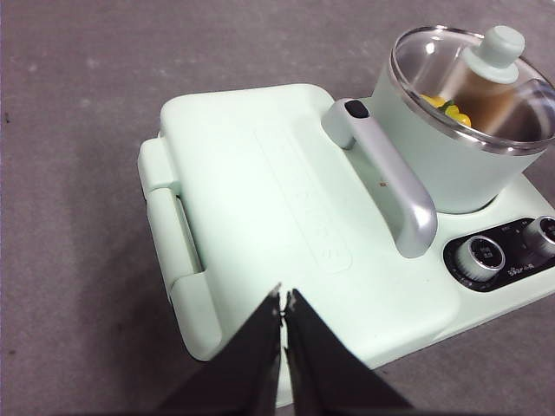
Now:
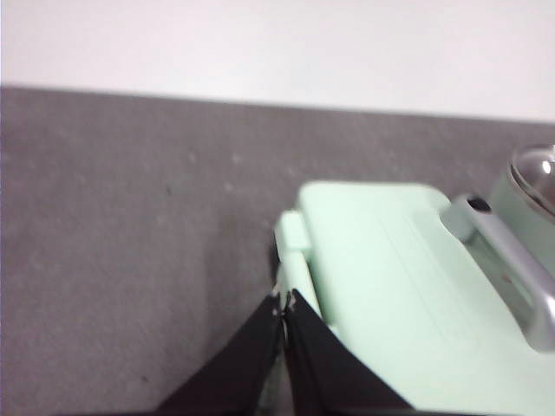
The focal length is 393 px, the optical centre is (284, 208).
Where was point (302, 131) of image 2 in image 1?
[173, 14]
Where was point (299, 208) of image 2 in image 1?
[163, 134]
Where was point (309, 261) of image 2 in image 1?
[178, 194]
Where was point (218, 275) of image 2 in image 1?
[85, 217]
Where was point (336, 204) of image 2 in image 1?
[204, 121]
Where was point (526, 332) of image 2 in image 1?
[397, 240]
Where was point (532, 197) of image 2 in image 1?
[408, 93]
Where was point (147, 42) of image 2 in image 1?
out of view
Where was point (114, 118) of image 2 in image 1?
out of view
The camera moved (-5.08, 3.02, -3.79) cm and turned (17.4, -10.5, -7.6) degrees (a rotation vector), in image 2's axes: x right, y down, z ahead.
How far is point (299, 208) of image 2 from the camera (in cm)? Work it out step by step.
Match in image 1: (163, 134)
Lens distortion: small
With the camera's turn undone = (163, 134) rotated by (-17.4, 10.5, 7.6) degrees = (242, 245)
Shift in x = 242 - 299 = -57 px
Pixels from centre = 242 - 284 = -42 px
Depth = (focal length × move right - pixels from centre × move ahead) / shift = (393 × (-5.08) - (-42) × (-3.79)) / (-57) = (-1996.44 - 159.18) / (-57) = -2155.62 / (-57) = 37.8 cm
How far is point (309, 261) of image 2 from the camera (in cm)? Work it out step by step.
Match in image 1: (178, 194)
Lens distortion: small
With the camera's turn undone = (178, 194) rotated by (-17.4, 10.5, 7.6) degrees = (245, 305)
Shift in x = 245 - 309 = -64 px
Pixels from centre = 245 - 284 = -39 px
Depth = (focal length × move right - pixels from centre × move ahead) / shift = (393 × (-5.08) - (-39) × (-3.79)) / (-64) = (-1996.44 - 147.81) / (-64) = -2144.25 / (-64) = 33.5 cm
